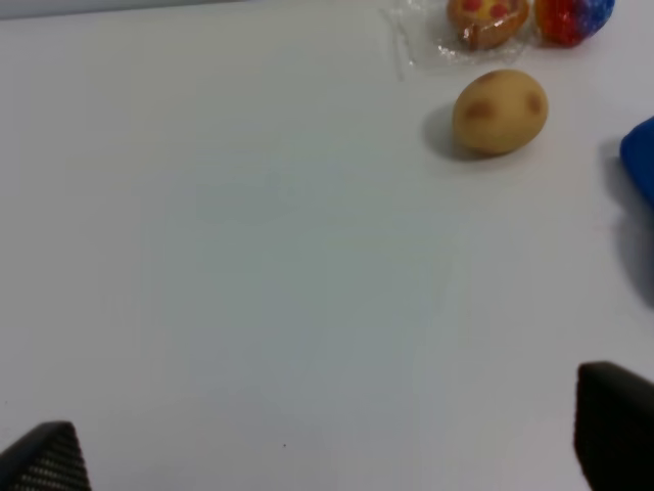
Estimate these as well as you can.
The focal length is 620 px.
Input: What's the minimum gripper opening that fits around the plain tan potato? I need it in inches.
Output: 2.7 in.
